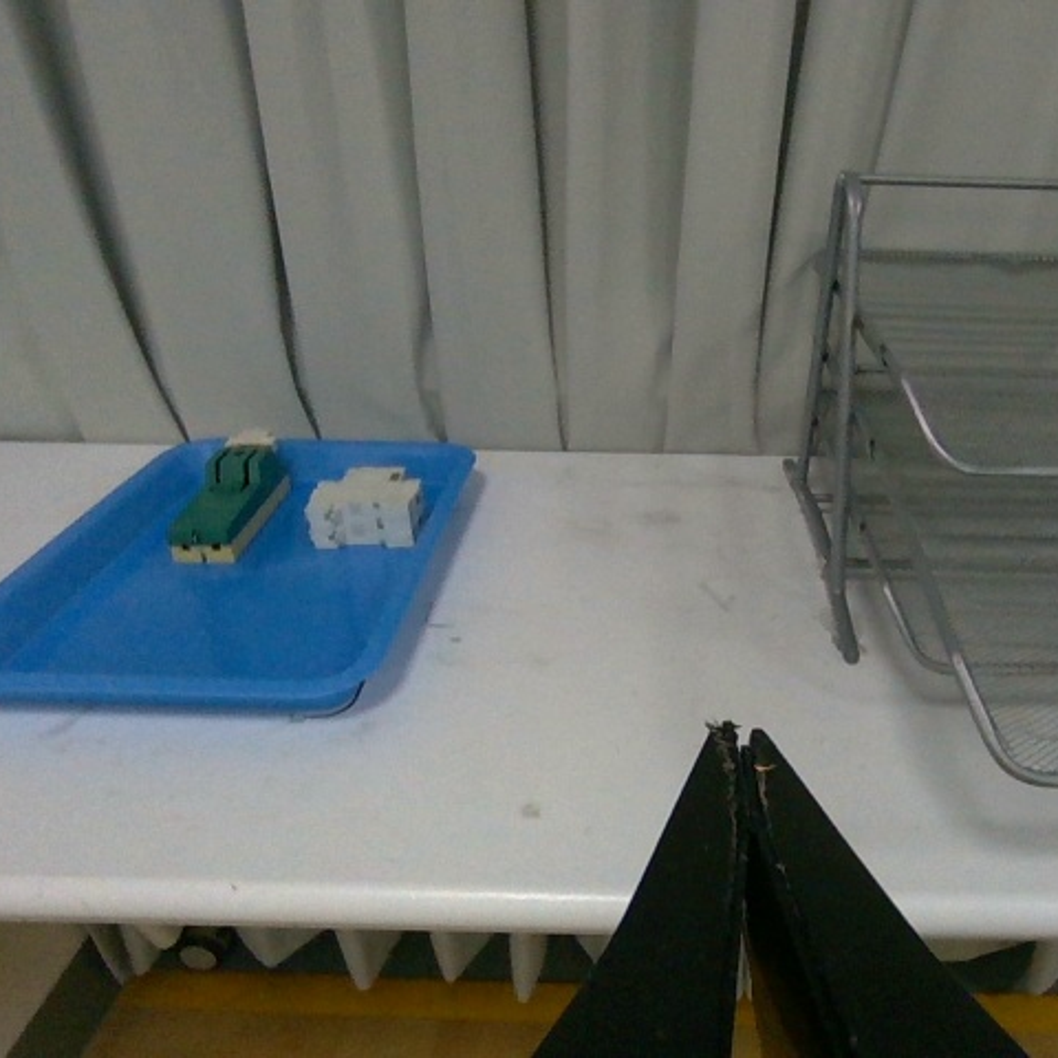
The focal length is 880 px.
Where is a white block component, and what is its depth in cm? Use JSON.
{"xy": [373, 505], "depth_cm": 63.7}
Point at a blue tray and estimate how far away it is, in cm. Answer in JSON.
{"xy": [104, 622], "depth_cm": 56.2}
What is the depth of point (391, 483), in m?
0.660
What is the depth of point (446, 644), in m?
0.541
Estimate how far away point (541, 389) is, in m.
0.708
